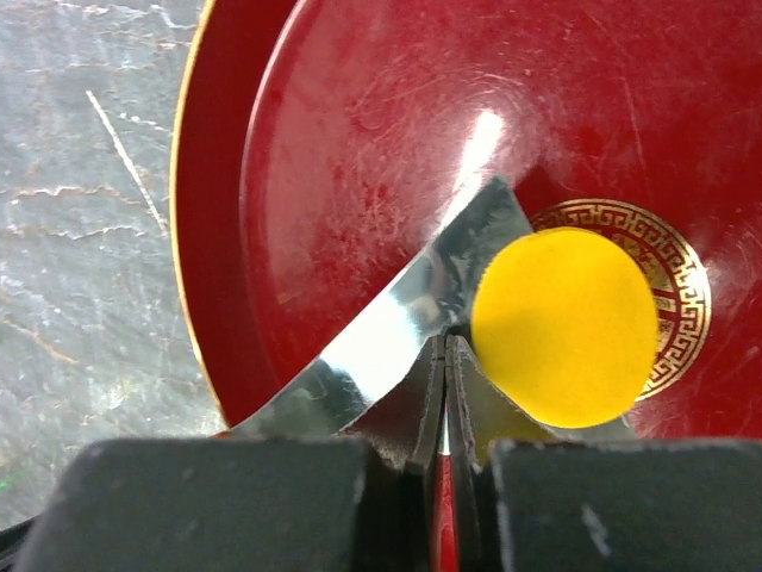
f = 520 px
how far ahead of the gripper tips is the red plate located at (212, 237) along its axis
[inches] Answer: Around 2.4 inches.
Am I, at my fingertips, closer than 3 inches to the dumpling wrapper located at (562, 328)? Reply YES or NO. Answer: YES.
How big is the sideways gap from the hand to the red plate located at (212, 237), and which way in inches? Answer: Left: 3.6 inches.
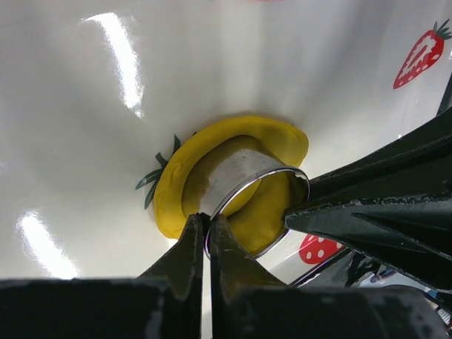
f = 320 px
how far ahead of the gripper tips is the dough located at (185, 170) along its axis
[inches] Answer: Around 0.8 inches.
How big is the sideways gap from the hand to the dough located at (185, 170), and which way in inches? Answer: Left: 0.4 inches.
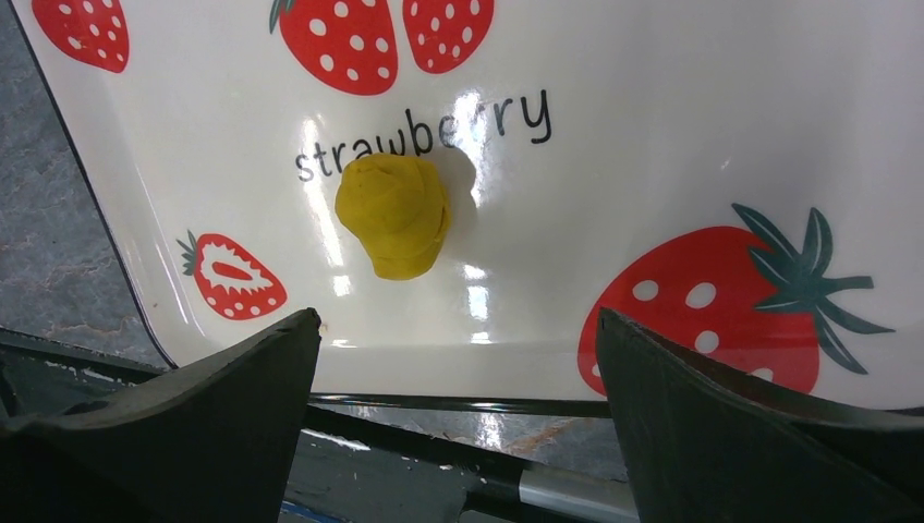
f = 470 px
how far ahead of the gripper tips is the strawberry tray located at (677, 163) along its axis
[inches] Answer: Around 1.2 inches.
How big is the sideways gap from the hand to the dough, and which way in inches? Answer: Left: 0.7 inches.
